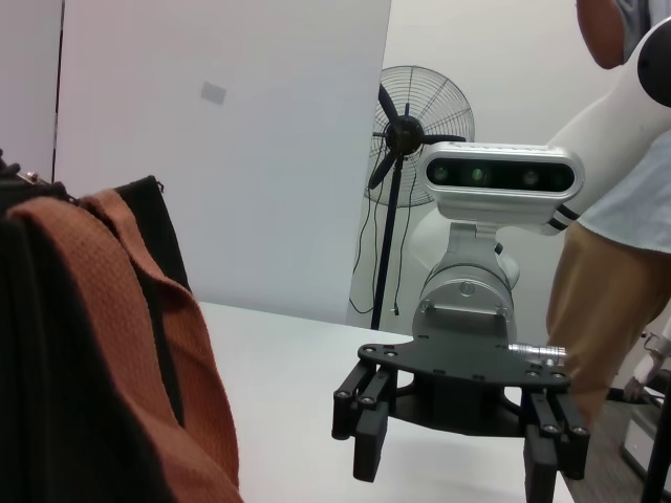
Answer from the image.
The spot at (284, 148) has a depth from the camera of seventy-nine centimetres.
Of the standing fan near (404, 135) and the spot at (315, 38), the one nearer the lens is the spot at (315, 38).
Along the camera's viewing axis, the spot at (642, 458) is two hundred one centimetres out.
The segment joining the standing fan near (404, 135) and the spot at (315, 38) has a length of one hundred seventy centimetres.
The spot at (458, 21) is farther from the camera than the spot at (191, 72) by one hundred fifty-seven centimetres.
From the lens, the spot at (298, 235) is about eighty-one centimetres away.
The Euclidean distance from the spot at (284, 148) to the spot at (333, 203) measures nine centimetres.
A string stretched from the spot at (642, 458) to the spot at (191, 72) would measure one hundred eighty-eight centimetres.
